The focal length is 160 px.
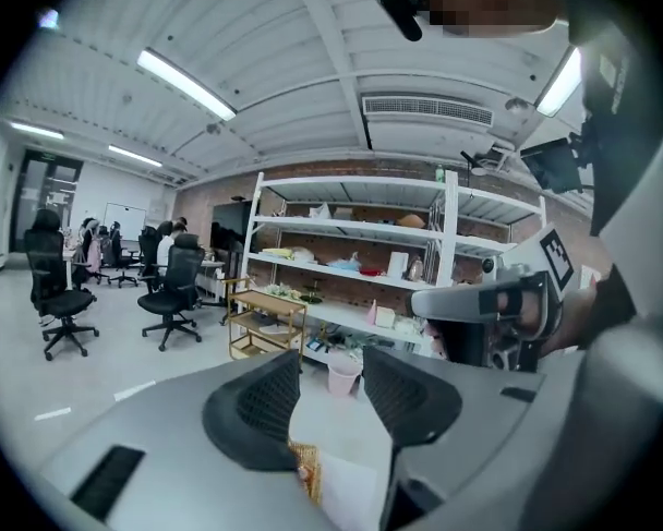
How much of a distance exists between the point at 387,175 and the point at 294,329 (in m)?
2.033

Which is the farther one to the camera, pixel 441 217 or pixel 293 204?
pixel 293 204

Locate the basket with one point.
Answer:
[305, 470]

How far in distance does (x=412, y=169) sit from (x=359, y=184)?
91.9cm

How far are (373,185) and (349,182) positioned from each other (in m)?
0.224

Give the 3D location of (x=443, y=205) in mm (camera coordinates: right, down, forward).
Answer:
(1261, -676, 1590)

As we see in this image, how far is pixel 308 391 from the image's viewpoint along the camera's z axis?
1148mm

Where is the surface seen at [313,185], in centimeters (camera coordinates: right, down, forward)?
(-18.6, -83.6, 161.1)

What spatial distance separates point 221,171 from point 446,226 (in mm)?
3949

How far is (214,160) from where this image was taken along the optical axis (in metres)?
2.714

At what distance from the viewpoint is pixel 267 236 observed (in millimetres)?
2406

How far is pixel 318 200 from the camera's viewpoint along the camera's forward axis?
2.056 m

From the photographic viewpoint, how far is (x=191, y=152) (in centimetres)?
227.5

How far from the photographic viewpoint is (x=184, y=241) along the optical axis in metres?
1.485

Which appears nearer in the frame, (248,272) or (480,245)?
(480,245)

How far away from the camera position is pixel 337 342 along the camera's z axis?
169.8 cm

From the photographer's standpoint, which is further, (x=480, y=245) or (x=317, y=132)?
(x=317, y=132)

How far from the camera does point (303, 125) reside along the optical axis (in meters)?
1.834
